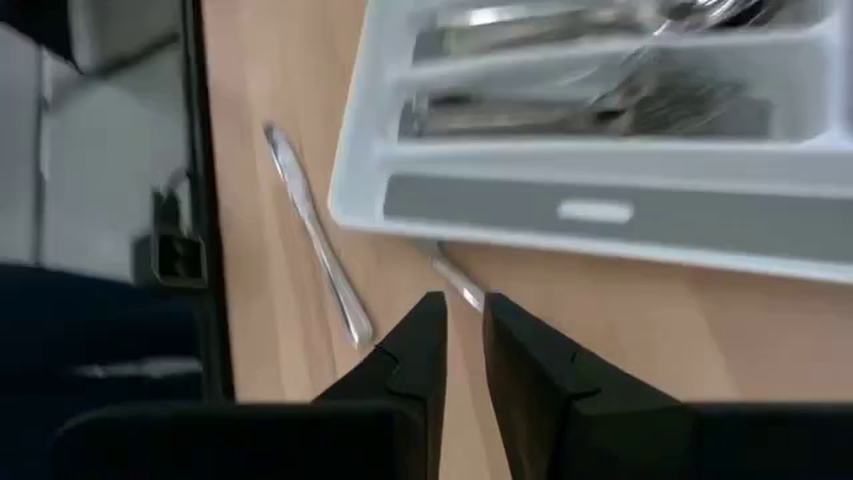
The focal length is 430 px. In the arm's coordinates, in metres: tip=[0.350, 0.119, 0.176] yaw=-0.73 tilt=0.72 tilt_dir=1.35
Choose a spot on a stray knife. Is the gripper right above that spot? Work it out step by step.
Stray knife: at (317, 250)
Where the gripper would land: (554, 337)
Error right in the picture ≈ -0.168 m
Error up in the picture ≈ 0.068 m
Picture right, in the arm's axes = (cos(yaw), sin(yaw)) = (cos(-0.73), sin(-0.73)) = (0.745, -0.667)
Picture up, in the arm's axes = (-sin(yaw), cos(yaw)) = (0.667, 0.745)
Move = error right × picture right + error up × picture up = -0.168 × (0.745, -0.667) + 0.068 × (0.667, 0.745) = (-0.080, 0.163) m
Goal = tip + move = (0.350, 0.119) + (-0.080, 0.163) = (0.270, 0.282) m
Length of the move = √((-0.080)² + 0.163²) = 0.182 m
Lined up (within 0.02 m)? 0.182 ≥ 0.02, so no
